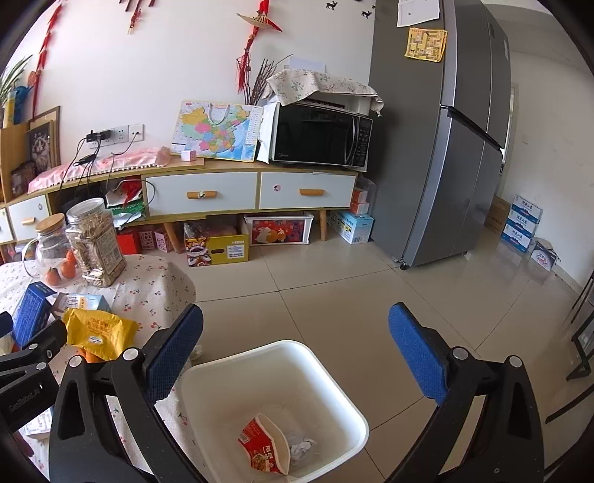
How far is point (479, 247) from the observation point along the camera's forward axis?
1.456m

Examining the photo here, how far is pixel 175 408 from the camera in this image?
183mm

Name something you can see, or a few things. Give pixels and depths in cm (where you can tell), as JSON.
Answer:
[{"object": "grey fridge", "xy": [445, 148], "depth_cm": 73.7}, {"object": "red cup-noodle container", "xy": [265, 446]}, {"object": "microwave", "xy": [321, 135], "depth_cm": 86.4}, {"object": "white bin", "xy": [334, 379]}]

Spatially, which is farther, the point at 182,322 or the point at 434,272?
the point at 434,272

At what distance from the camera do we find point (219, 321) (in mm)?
677

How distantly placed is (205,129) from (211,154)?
0.124m

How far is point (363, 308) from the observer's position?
0.810 metres

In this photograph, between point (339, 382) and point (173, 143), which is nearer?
point (339, 382)

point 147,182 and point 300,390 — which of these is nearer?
point 300,390

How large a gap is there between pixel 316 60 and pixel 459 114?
777 mm

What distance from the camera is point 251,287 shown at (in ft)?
2.770

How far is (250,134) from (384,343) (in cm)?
100.5

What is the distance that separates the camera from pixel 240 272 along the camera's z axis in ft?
2.981

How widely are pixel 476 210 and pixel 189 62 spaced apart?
177.0 centimetres

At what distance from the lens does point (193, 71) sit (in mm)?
772

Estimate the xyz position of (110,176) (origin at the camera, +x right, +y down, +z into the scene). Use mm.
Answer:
(-732, -260, 647)

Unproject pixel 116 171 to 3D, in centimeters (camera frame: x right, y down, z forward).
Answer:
(-73.0, -28.9, 67.7)

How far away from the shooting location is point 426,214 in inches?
35.07
